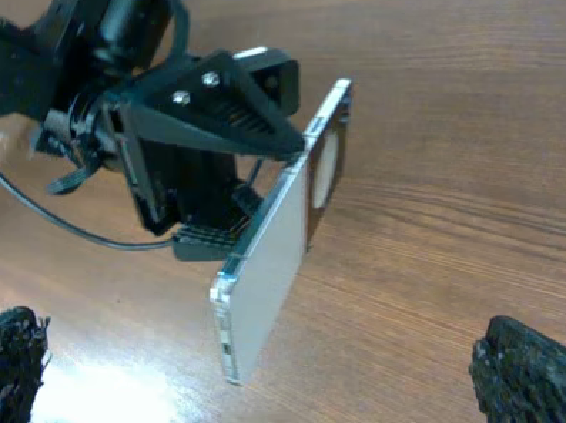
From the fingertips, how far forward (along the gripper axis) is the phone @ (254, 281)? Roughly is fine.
0.08 m.
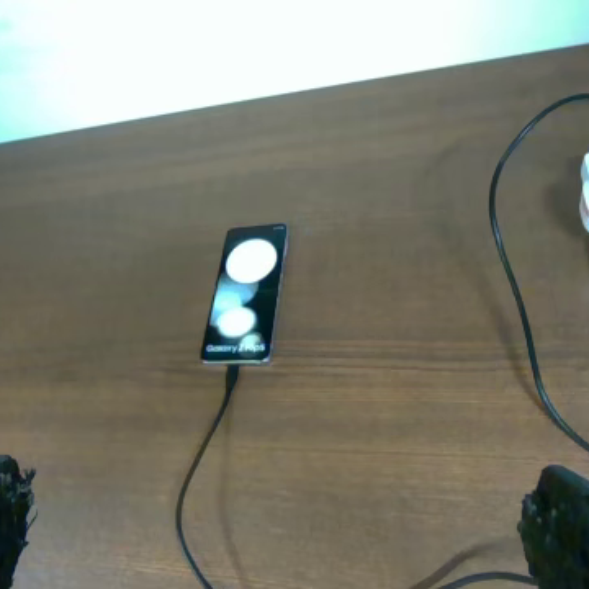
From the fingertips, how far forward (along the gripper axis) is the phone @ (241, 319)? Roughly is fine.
0.40 m.
